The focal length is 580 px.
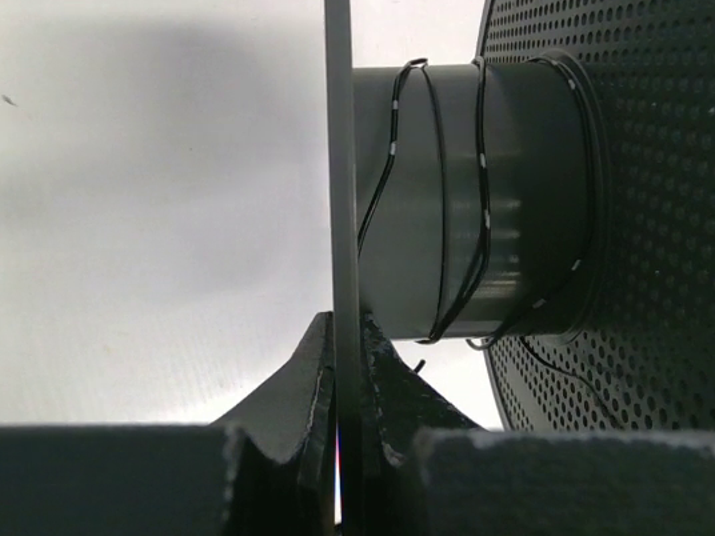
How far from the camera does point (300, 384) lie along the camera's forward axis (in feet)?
0.311

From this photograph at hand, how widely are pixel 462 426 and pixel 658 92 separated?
0.293 feet

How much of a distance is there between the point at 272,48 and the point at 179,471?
1.078 ft

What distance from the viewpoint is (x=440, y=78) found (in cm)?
15.8

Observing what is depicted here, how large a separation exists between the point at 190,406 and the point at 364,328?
224mm

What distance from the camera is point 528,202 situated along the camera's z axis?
0.151m

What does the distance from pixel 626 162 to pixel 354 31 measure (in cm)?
25.1

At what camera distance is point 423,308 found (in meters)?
0.152

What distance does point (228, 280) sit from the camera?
1.072 feet

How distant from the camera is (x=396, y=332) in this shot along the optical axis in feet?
0.508

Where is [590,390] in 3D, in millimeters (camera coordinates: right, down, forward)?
(59, 31, 147)

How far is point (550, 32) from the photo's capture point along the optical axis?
16.9 cm

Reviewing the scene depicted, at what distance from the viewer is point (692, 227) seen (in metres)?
0.113

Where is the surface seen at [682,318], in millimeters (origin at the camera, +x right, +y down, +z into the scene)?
(65, 10, 115)

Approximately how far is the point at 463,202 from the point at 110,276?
22.0 centimetres

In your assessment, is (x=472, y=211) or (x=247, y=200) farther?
(x=247, y=200)

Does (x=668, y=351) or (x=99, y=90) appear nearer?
(x=668, y=351)

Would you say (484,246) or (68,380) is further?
(68,380)

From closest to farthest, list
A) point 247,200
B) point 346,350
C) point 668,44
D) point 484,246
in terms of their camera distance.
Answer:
point 346,350
point 668,44
point 484,246
point 247,200

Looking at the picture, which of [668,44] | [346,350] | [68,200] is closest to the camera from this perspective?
[346,350]

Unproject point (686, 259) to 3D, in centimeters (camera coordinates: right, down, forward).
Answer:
(6.6, -0.2, 11.5)

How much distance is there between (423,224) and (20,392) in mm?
245

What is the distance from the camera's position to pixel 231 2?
0.318 m
